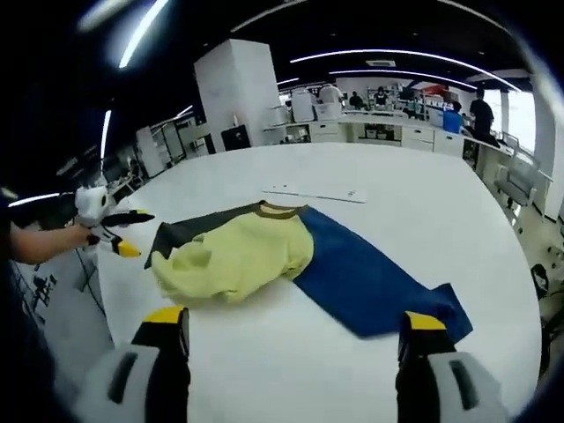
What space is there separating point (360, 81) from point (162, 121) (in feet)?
22.192

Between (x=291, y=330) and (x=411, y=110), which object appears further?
(x=411, y=110)

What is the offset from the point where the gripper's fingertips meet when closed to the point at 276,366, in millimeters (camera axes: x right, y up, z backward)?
(-28, -104, -40)

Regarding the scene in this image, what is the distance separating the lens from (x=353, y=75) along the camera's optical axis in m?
4.454

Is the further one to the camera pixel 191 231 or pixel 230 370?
pixel 191 231

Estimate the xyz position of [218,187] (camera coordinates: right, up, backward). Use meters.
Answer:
(-0.284, 0.154, -0.680)

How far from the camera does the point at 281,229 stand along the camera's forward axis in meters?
0.366

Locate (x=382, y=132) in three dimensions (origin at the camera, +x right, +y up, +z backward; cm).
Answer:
(225.1, 229.1, -372.0)

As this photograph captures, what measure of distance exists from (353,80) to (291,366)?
7.067 meters

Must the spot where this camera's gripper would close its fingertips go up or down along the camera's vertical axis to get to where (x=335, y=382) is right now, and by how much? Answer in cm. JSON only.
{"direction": "down", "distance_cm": 10.9}

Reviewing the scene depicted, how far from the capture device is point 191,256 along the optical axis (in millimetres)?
320

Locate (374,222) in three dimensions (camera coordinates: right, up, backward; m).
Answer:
(0.166, 0.008, -0.345)

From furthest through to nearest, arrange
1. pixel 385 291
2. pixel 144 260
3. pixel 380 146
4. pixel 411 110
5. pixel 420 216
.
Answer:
1. pixel 411 110
2. pixel 380 146
3. pixel 144 260
4. pixel 420 216
5. pixel 385 291

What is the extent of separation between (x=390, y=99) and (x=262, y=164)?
18.323ft

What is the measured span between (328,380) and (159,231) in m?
0.524

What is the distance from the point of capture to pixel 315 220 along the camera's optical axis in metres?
0.369

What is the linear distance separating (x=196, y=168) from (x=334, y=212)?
1.088 metres

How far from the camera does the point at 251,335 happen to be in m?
0.205

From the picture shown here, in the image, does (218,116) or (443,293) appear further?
(218,116)

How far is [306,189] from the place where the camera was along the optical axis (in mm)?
506

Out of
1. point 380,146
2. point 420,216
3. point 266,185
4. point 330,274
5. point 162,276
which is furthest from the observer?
point 380,146

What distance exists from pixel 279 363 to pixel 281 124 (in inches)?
105.05

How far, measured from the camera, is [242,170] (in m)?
0.789

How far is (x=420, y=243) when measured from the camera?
272mm

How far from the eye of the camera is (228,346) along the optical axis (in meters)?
0.193

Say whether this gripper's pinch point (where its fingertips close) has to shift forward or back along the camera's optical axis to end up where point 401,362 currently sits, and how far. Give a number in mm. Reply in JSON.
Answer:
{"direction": "back", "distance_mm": 68}

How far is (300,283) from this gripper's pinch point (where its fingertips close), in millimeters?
132
